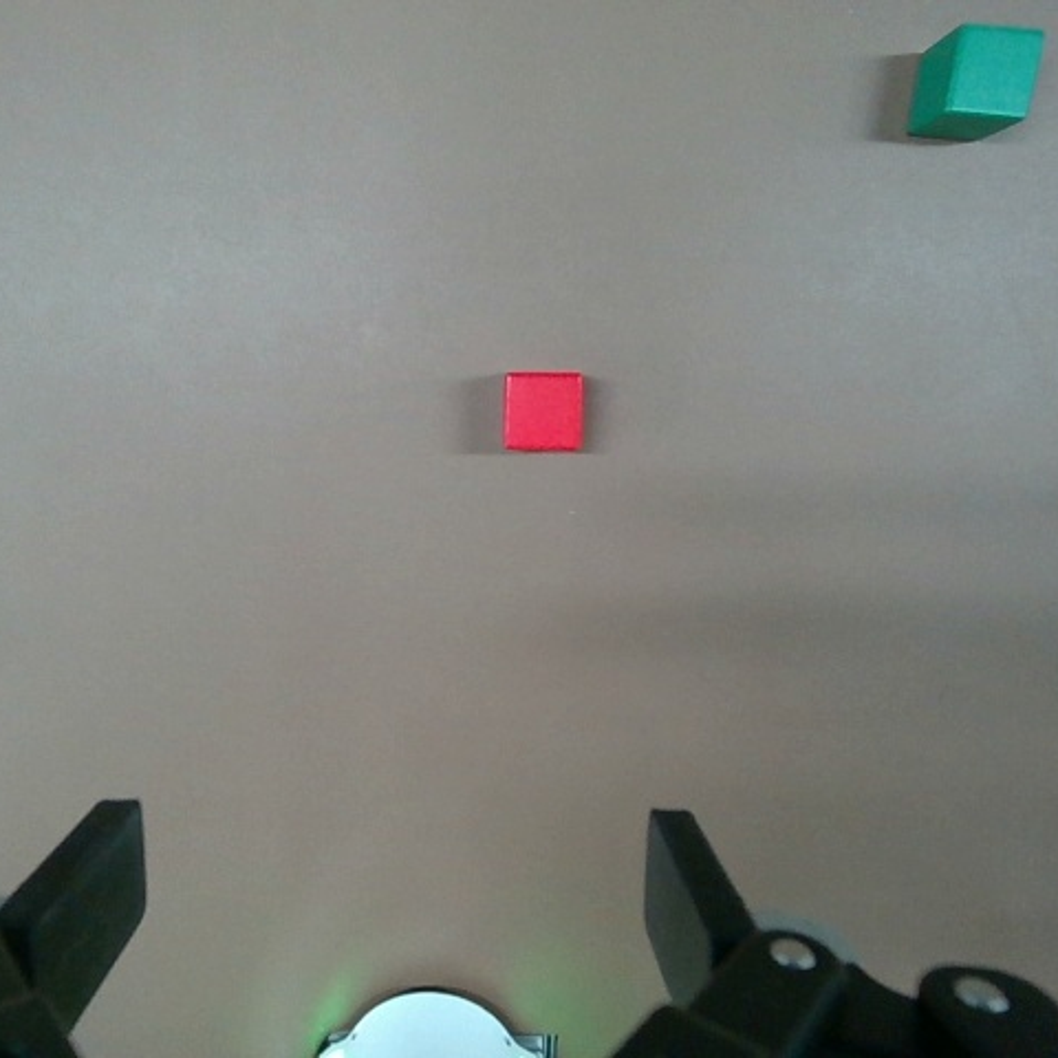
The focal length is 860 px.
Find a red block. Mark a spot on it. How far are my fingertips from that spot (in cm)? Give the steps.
Where the fingertips would meet: pixel (395, 861), depth ≈ 16.4 cm
Red block: pixel (541, 411), depth ≈ 55.6 cm
Forward = object depth - fingertip depth = 55.6 - 16.4 = 39.2 cm
Right of the fingertips ≈ 7.0 cm
Down from the fingertips ≈ -14.5 cm
Distance = √(forward² + right² + down²) = √(39.2² + 7.0² + (-14.5)²) = 42.4 cm
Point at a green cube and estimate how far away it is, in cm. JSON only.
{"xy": [977, 84], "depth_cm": 50.3}
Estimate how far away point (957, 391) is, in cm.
58.6
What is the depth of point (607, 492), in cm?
61.1
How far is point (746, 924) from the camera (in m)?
0.12
